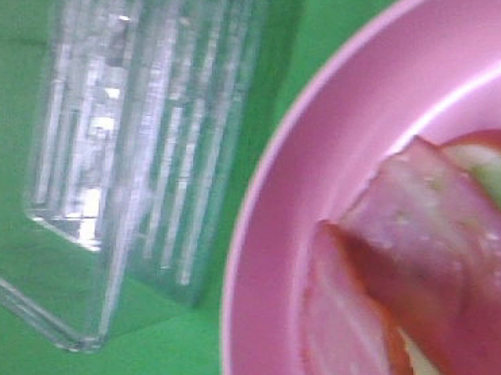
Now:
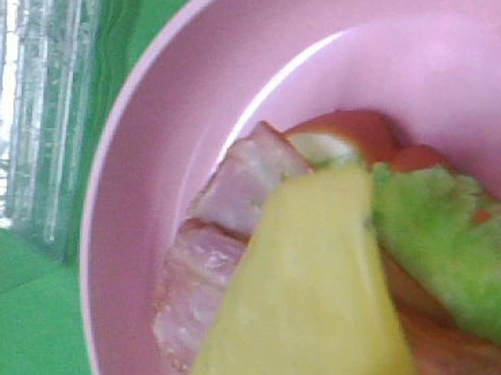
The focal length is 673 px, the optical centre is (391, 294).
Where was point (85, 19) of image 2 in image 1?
[240, 80]
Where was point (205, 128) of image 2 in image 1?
[351, 159]
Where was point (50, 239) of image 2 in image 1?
[185, 281]
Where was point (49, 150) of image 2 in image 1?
[193, 199]
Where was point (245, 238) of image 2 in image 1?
[387, 250]
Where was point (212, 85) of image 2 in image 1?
[362, 117]
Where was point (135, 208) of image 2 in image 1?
[280, 235]
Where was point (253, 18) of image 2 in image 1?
[407, 51]
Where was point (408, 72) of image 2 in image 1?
out of view
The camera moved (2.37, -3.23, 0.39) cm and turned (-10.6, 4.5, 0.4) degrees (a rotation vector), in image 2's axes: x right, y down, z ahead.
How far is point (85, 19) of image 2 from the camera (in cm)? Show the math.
In image 1: (240, 80)
Lens distortion: small
With the camera's turn undone = (240, 80) rotated by (10.6, -4.5, -0.4) degrees = (166, -73)
Disparity in y = -73 - 19 = -92 px
Pixels from centre = -73 - 294 = -367 px
Depth = (focal length × move down - pixels from centre × move ahead) / disparity = (673 × (-3.23) - (-367) × 0.39) / (-92) = (-2173.79 - (-143.13)) / (-92) = -2030.66 / (-92) = 22.1 cm
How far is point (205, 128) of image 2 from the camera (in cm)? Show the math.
In image 1: (351, 159)
Lens distortion: small
With the camera's turn undone = (351, 159) rotated by (10.6, -4.5, -0.4) degrees = (292, 22)
Disparity in y = 22 - 128 = -106 px
Pixels from centre = 22 - 294 = -272 px
Depth = (focal length × move down - pixels from centre × move ahead) / disparity = (673 × (-3.23) - (-272) × 0.39) / (-106) = (-2173.79 - (-106.08)) / (-106) = -2067.71 / (-106) = 19.5 cm
